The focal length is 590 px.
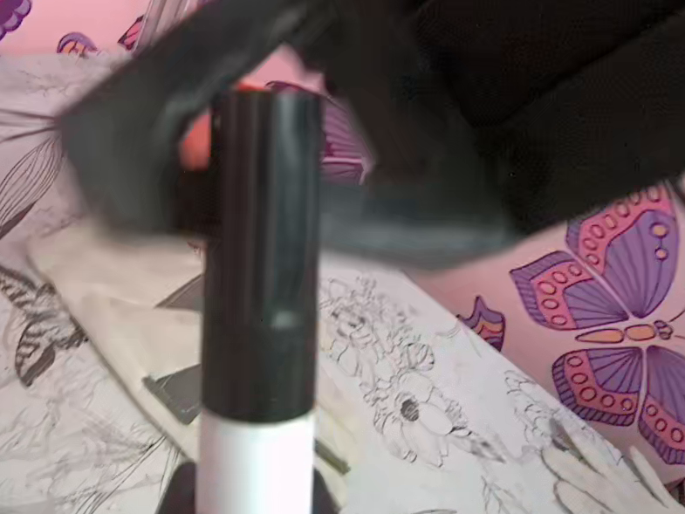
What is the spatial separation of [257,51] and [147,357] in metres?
0.317

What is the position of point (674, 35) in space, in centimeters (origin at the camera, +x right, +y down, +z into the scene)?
(4.7, -3.1, 9.1)

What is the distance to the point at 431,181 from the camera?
4.23 inches

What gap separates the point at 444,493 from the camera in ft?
1.475

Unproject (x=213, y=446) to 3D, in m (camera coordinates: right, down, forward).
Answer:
(-0.016, 0.020, 0.071)

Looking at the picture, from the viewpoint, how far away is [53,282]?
37.3 cm

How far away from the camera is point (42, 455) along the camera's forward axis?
301 millimetres

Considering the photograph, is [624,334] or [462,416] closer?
[462,416]

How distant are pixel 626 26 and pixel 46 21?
641 millimetres

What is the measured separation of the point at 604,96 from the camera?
0.100 m

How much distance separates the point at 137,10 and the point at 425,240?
706 mm

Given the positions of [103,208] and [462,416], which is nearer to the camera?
[103,208]

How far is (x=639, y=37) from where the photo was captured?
9.4 cm

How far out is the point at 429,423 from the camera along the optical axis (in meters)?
0.495

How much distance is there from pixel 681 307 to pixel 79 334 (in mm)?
527

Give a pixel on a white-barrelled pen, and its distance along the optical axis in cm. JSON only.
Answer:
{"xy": [256, 497], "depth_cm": 7.0}

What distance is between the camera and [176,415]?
357mm

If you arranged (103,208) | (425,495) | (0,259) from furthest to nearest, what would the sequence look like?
(425,495) → (0,259) → (103,208)
